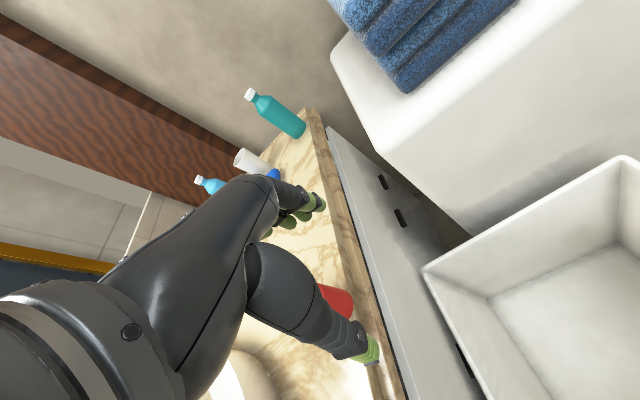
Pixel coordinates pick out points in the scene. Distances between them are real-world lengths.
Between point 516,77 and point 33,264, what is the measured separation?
147.6cm

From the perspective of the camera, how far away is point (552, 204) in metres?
0.556

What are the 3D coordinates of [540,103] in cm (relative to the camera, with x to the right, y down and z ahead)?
(38.7, -16.9, 43.3)

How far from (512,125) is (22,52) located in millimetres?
1154

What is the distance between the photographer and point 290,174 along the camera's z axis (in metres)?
0.754

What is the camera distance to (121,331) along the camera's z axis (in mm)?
53

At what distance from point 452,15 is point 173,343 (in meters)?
0.498

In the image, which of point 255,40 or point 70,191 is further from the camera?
point 70,191

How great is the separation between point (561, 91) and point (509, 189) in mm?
257

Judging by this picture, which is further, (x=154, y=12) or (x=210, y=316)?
(x=154, y=12)

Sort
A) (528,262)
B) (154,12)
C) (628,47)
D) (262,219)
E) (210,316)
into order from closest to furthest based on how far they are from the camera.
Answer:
(210,316) → (262,219) → (628,47) → (154,12) → (528,262)

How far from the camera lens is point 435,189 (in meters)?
0.567

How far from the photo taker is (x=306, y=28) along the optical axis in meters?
0.754

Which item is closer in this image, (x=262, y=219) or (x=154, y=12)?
(x=262, y=219)

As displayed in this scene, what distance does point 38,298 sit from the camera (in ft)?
0.175

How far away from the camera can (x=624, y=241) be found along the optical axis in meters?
0.771

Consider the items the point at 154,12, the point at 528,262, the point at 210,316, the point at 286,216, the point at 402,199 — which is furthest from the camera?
the point at 402,199

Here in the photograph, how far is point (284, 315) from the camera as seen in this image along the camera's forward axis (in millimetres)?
100

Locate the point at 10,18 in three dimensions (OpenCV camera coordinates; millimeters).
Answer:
(-798, -468, 636)

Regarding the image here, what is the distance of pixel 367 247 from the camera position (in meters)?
0.567

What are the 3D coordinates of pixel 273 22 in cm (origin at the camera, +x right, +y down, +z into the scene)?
(-13.8, -52.5, 73.0)

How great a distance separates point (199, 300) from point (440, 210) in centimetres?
141.4

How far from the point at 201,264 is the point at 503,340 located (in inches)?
41.71
